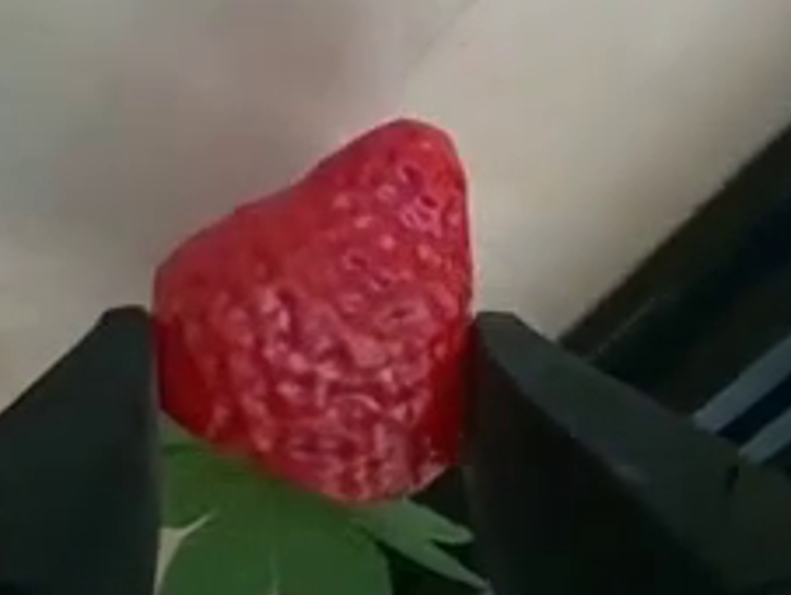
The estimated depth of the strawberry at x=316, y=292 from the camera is 96 mm.
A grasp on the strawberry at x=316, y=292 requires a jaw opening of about 28 mm.
